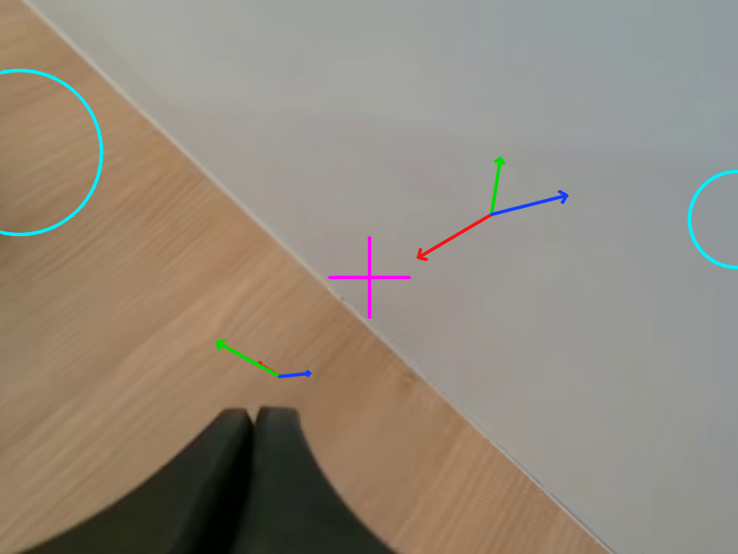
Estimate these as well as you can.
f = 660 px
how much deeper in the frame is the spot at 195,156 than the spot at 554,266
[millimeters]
138 mm

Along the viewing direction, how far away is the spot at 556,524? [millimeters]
441 mm

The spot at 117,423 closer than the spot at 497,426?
yes

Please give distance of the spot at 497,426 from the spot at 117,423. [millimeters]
240 mm

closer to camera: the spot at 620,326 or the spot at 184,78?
the spot at 620,326

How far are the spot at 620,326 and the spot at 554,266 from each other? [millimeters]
44 mm

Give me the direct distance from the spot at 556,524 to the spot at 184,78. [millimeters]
384 mm

